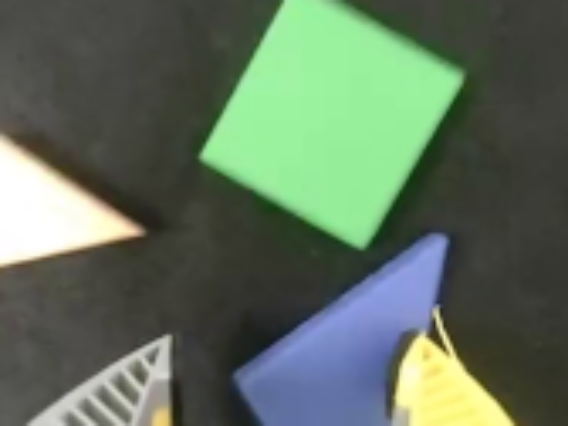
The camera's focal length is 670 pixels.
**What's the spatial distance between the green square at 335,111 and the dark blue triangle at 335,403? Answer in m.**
0.052

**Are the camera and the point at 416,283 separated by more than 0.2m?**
no

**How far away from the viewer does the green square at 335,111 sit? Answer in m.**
0.120

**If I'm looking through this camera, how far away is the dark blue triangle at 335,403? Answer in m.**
0.123

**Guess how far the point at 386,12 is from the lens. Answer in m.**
0.123

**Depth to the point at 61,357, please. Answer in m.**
0.124

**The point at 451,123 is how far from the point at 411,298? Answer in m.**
0.032

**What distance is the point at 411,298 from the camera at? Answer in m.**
0.123

